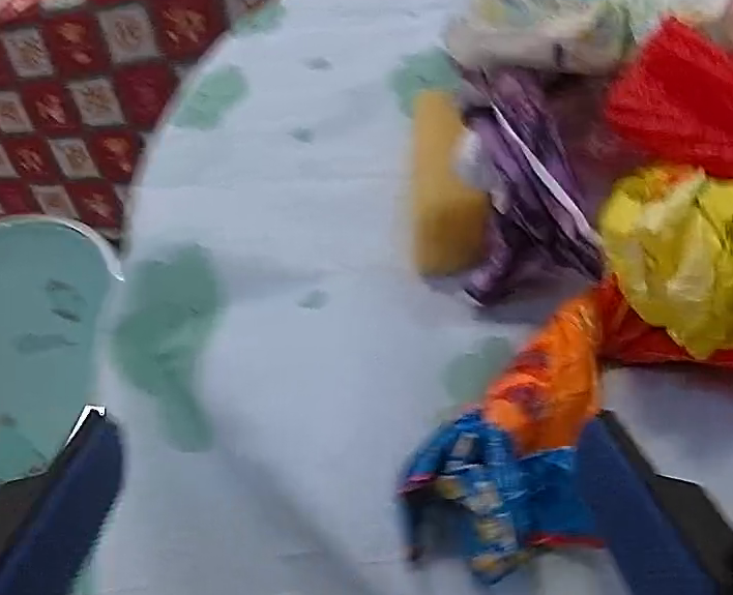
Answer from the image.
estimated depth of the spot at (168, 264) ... 8.4 inches.
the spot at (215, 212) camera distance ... 9.4 inches.
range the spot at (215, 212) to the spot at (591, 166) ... 5.5 inches.
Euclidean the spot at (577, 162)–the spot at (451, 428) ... 4.7 inches.
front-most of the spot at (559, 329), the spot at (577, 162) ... The spot at (559, 329).
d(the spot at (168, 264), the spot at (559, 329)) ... 5.1 inches.
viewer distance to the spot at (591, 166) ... 8.4 inches.
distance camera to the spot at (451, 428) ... 5.7 inches.
